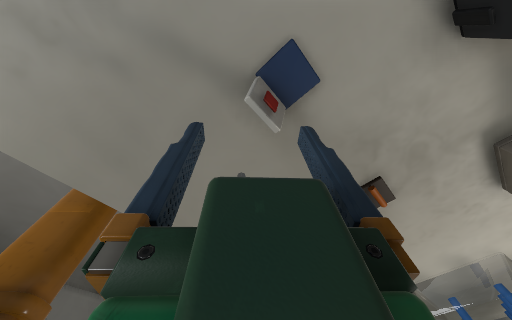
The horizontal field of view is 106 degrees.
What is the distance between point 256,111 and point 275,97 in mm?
40

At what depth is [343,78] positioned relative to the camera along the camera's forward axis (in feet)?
0.68

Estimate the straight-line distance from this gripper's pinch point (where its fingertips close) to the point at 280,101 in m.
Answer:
0.07

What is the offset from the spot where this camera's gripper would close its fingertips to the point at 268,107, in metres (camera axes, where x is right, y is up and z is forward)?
(0.015, 0.027, 0.020)

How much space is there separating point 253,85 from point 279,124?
0.146 ft

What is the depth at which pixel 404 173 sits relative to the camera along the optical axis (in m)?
0.28

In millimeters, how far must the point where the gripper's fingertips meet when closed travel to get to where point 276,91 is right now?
70

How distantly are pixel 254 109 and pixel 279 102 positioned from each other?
4.3 centimetres

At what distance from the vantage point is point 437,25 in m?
0.18

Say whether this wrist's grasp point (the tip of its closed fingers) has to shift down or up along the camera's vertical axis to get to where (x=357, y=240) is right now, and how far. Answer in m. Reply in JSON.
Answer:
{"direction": "down", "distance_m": 0.049}

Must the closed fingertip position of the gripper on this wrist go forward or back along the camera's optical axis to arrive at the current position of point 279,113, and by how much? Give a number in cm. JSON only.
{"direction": "forward", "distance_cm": 3.2}

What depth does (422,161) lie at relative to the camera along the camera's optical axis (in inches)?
10.79

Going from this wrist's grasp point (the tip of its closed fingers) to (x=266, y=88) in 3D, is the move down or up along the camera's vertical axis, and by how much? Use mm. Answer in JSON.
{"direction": "up", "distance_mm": 50}

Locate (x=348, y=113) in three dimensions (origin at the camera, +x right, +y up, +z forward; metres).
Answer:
(0.110, 0.055, 0.230)

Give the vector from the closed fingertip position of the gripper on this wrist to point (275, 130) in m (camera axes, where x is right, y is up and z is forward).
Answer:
(0.022, 0.006, 0.022)

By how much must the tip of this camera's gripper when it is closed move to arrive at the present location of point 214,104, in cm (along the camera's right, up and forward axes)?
(-4.4, 3.9, 5.2)

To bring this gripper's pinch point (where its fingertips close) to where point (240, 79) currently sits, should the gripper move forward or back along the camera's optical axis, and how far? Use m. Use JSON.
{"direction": "forward", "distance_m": 0.038}

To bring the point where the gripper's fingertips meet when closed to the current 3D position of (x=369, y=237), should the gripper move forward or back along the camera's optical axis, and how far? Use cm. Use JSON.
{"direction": "back", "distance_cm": 10.4}

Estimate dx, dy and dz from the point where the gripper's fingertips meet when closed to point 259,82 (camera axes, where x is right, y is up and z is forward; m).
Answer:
(0.007, 0.053, 0.024)

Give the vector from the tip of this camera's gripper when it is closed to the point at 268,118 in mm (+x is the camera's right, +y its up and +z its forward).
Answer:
(15, 16, 14)
